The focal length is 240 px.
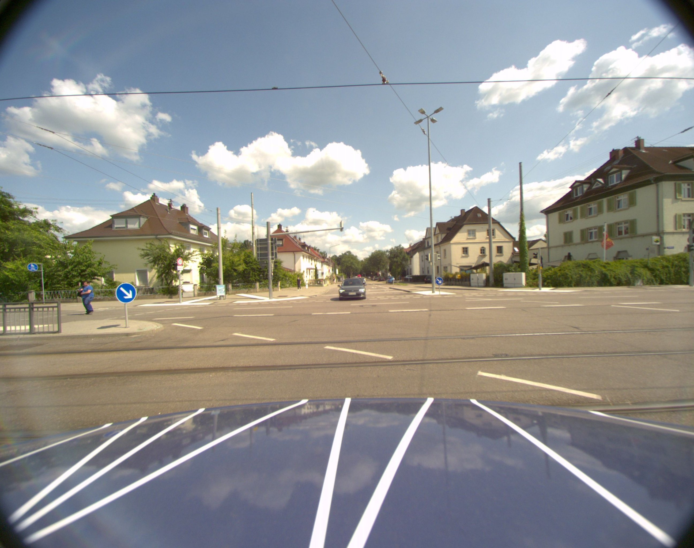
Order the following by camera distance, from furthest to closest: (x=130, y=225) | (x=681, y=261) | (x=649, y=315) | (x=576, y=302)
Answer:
1. (x=130, y=225)
2. (x=681, y=261)
3. (x=576, y=302)
4. (x=649, y=315)

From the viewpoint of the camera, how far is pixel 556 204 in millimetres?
34740

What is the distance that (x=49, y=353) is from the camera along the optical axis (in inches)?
228

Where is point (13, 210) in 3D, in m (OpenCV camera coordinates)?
(-30.42, -6.00, 22.14)

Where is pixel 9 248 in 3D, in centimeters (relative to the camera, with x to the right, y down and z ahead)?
(-2812, -236, 2022)

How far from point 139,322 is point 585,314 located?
15931mm

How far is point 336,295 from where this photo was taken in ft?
78.7

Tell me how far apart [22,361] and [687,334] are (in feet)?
48.6

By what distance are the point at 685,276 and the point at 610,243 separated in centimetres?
519

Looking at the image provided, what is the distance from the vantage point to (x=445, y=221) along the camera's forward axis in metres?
48.5

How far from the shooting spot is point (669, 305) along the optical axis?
8.82 metres

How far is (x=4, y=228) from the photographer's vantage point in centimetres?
2064

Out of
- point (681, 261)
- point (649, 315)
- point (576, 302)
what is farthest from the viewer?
point (681, 261)

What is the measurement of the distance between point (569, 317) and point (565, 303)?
143 inches

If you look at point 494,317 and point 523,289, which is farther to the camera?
point 523,289

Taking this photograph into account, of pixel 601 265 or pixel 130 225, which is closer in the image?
pixel 601 265

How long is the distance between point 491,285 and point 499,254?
19471 mm

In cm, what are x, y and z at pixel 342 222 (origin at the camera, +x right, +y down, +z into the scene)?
(-44, -444, 1991)

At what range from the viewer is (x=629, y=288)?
57.5 feet

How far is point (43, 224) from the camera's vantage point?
24.7 metres

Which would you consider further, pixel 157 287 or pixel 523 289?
pixel 157 287

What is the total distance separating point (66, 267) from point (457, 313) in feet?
96.1

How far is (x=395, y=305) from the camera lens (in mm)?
11797
